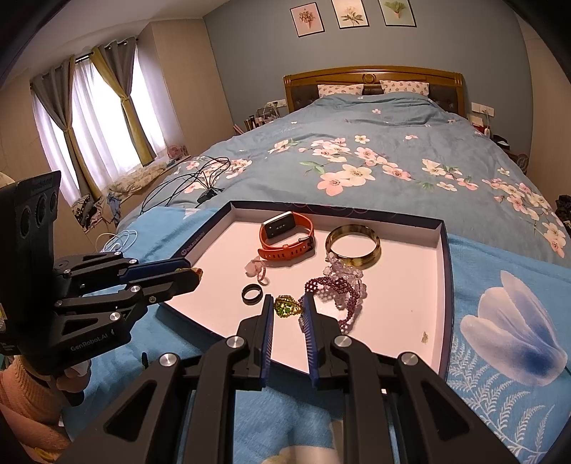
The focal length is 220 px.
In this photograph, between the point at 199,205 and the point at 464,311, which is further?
the point at 199,205

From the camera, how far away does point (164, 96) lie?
173.1cm

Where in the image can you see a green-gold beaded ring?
(286, 306)

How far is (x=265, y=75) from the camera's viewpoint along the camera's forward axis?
193.1cm

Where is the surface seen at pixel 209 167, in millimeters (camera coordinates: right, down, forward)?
(-372, -382, 961)

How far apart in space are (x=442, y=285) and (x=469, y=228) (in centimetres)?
27.1

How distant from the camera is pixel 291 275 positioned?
0.229 metres

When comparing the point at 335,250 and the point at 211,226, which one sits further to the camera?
the point at 211,226

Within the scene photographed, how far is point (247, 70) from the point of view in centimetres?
196.3

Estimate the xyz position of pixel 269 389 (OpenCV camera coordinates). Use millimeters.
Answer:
(-14, 110, 144)

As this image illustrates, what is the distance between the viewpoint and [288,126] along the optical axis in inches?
47.17

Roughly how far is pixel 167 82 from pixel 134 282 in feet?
8.682

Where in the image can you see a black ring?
(252, 294)

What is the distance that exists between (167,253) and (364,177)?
45.0cm

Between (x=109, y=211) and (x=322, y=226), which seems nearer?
(x=322, y=226)

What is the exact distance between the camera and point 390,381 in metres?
0.063

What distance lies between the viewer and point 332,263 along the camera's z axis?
0.197 m

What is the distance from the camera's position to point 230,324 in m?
0.198

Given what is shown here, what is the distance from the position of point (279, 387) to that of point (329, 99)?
200.3 cm
